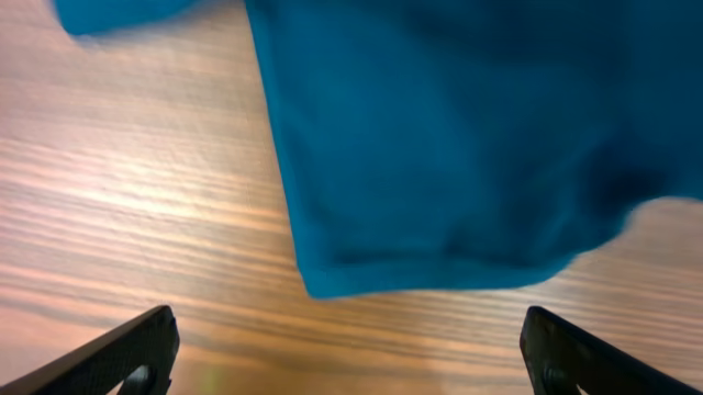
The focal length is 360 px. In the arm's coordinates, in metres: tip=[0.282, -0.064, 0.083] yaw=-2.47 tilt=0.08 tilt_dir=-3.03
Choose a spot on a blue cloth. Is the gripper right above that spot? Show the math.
Blue cloth: at (487, 121)
Spot straight below the gripper: (339, 185)
Error right in the image: about 0.068 m
Error up in the image: about 0.029 m
Image right, in the arm's axes = (cos(yaw), sin(yaw)) = (cos(-2.47), sin(-2.47)) = (-0.783, -0.622)
Image up, in the arm's axes = (-sin(yaw), cos(yaw)) = (0.622, -0.783)
Move = error right * image right + error up * image up = 0.068 * (-0.783, -0.622) + 0.029 * (0.622, -0.783) = (-0.035, -0.065) m
Goal = tip + move = (0.282, -0.064) + (-0.035, -0.065) = (0.247, -0.129) m
Length of the move = sqrt((-0.035)^2 + (-0.065)^2) = 0.074 m
Lined up (within 0.02 m)? 0.074 >= 0.02, so no
